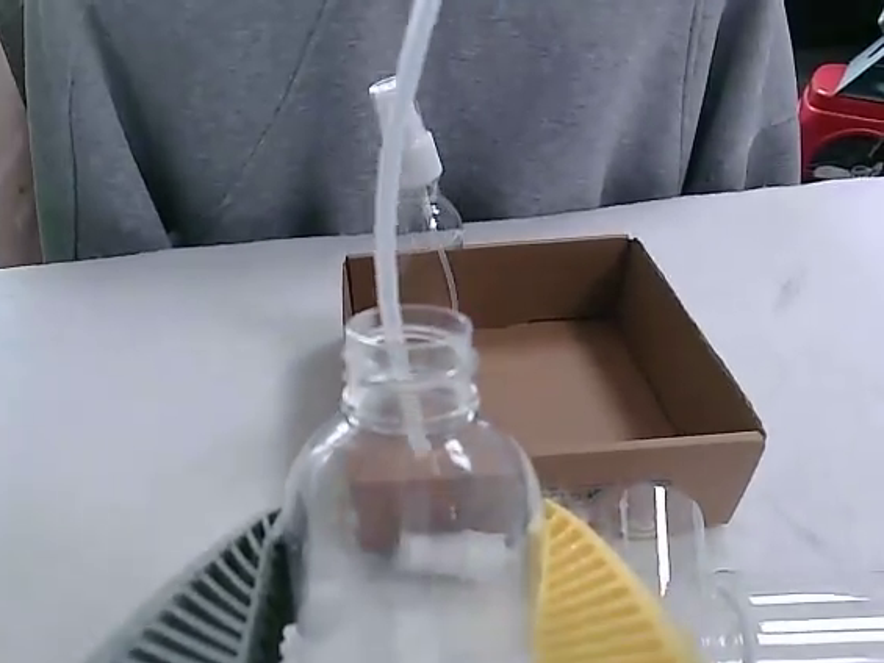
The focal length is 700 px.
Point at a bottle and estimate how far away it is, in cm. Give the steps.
Location: (406, 538)
Edge pixels: (285, 527), (532, 527)
Size in the image = 532 - 285 = 247 px
Real size ≈ 3.9 cm
Distance = focal length · real size / size in the image = 700 · 3.9 / 247 = 11.1 cm
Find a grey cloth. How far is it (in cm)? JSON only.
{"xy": [193, 121], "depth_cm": 53.4}
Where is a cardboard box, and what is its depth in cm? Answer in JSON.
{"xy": [600, 374], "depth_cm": 43.3}
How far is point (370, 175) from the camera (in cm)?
55.4
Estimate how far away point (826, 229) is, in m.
0.536
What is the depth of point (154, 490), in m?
0.378
